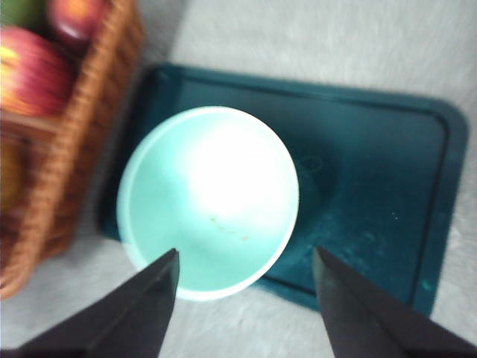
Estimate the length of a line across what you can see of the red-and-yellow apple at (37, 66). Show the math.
True span ≈ 6.6 cm
Edges: (37, 35), (37, 116)
Span in the image = 116 - 35 = 81 px
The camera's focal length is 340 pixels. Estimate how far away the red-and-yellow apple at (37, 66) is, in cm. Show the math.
Depth = focal length · true span / span in the image = 340 · 6.6 / 81 = 27.7 cm
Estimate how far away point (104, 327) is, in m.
0.074
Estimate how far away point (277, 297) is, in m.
0.243
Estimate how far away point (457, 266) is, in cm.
21.6
